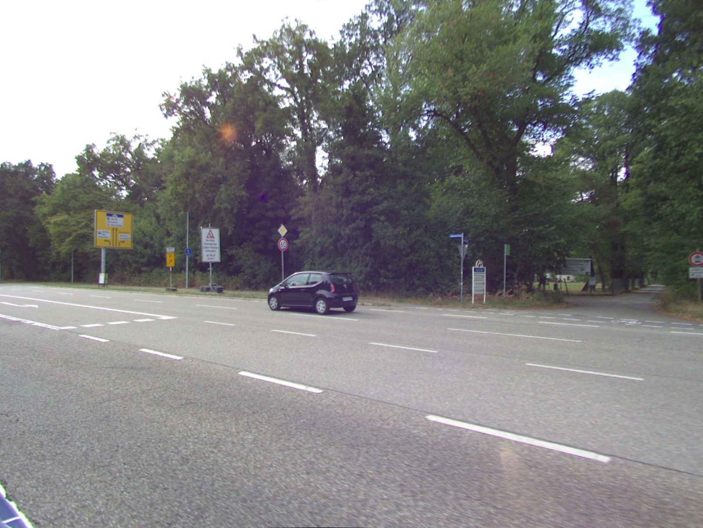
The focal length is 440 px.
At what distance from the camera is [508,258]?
25.5m

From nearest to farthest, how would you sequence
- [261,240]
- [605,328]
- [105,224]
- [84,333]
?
[84,333] < [605,328] < [261,240] < [105,224]

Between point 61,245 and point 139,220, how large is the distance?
1044 cm

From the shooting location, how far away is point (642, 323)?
46.3ft

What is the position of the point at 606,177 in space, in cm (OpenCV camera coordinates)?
(2921, -968, 5231)

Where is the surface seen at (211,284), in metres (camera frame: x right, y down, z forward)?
(-10.80, 1.58, 33.19)

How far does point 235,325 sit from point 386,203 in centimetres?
1321

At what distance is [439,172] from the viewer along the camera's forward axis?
36.6 metres

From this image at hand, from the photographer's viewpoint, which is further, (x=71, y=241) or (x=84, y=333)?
(x=71, y=241)

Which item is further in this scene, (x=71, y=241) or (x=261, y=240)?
(x=71, y=241)

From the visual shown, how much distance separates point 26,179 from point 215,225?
181 ft

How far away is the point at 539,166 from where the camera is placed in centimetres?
2255

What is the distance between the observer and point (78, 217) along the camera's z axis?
48.3 m

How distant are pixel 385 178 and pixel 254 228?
1282 cm

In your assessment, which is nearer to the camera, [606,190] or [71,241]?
[71,241]

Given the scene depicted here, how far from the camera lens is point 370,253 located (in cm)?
2399

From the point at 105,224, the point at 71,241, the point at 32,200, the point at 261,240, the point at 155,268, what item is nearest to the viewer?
the point at 261,240

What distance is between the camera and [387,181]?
25416 mm

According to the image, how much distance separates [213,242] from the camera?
25768 millimetres

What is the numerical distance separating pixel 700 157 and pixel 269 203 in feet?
84.7

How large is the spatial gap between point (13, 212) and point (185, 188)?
151ft

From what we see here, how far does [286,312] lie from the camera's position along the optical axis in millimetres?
15720

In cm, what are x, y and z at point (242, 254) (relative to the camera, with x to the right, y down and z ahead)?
(-795, -63, 3156)
